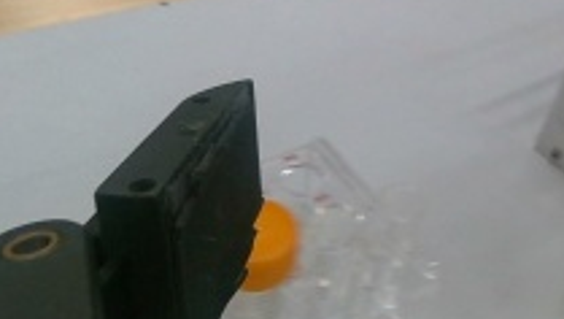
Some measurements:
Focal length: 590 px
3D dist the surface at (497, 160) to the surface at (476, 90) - 7 cm
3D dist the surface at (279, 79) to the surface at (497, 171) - 15 cm
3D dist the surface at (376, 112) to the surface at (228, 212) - 30 cm
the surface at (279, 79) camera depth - 39 cm
